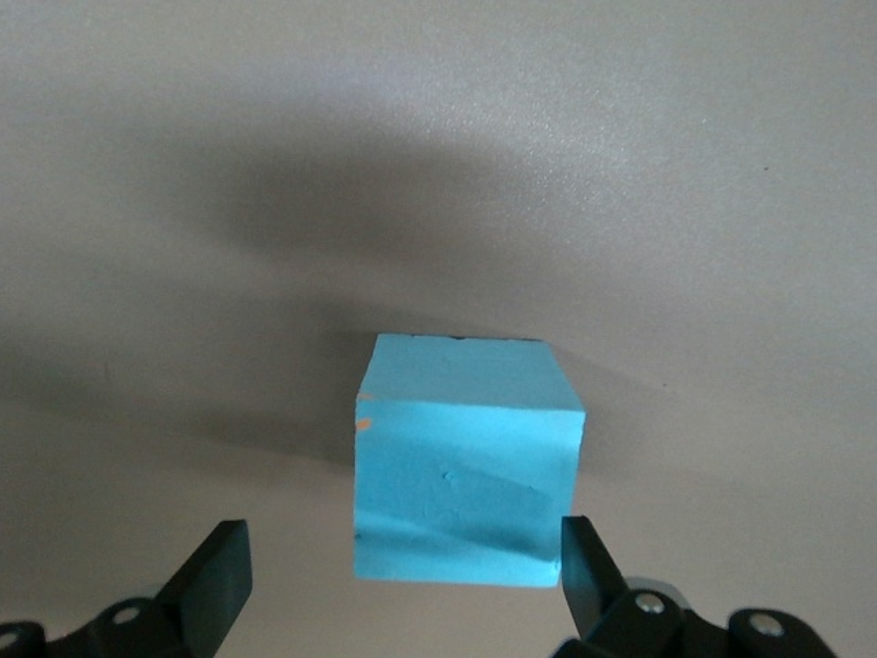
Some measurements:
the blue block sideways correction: 1.8 cm right.
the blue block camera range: 14.7 cm.
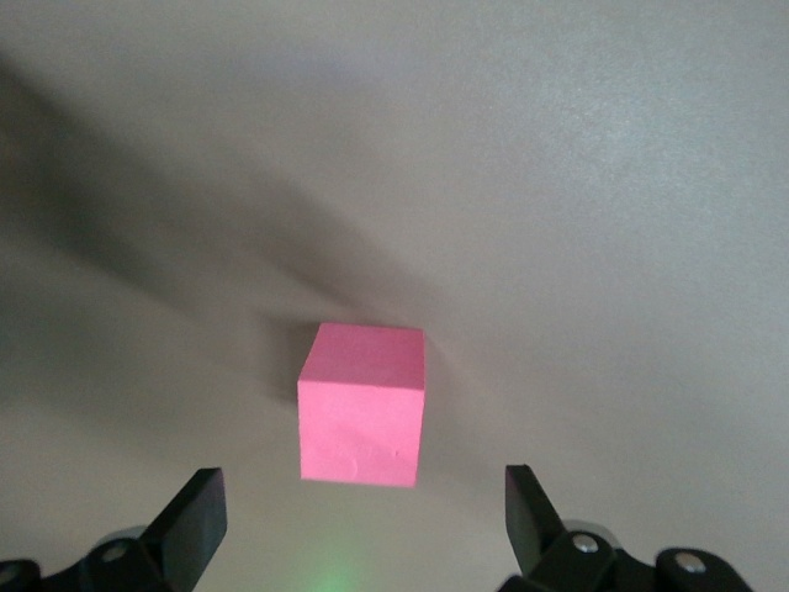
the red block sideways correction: 0.5 cm left.
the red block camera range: 22.2 cm.
